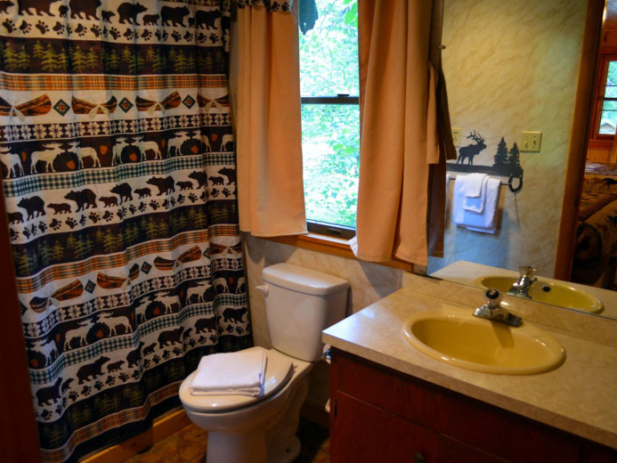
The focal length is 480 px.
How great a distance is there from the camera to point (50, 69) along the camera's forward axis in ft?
5.79

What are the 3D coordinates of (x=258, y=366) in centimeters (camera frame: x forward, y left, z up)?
(197, 21, -56)

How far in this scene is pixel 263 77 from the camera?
2.15 meters

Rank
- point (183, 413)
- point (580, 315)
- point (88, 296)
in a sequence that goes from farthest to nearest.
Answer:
point (183, 413), point (88, 296), point (580, 315)

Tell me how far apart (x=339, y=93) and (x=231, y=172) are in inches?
25.9

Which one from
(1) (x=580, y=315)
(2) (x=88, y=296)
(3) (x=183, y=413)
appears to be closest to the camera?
(1) (x=580, y=315)

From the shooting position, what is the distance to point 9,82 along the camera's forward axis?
1.67 m

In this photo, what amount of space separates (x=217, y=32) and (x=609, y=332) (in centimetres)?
199

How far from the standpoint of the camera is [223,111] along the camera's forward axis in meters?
2.33

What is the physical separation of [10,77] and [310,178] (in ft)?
4.35

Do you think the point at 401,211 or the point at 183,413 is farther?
the point at 183,413

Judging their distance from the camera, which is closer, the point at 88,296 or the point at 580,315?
the point at 580,315

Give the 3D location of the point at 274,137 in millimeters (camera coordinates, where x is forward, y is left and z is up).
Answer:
(2202, 156, 432)

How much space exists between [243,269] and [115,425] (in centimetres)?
94

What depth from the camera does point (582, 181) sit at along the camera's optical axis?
1.55 m

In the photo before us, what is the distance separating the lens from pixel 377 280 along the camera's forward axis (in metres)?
2.08

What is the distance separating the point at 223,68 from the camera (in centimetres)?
230

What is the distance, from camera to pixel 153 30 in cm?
203

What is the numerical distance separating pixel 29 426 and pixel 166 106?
195 centimetres

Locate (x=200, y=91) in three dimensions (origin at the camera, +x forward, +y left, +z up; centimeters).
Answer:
(226, 51, 67)

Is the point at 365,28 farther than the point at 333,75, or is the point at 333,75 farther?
the point at 333,75

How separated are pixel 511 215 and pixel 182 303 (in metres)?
1.55

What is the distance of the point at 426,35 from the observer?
1671 millimetres
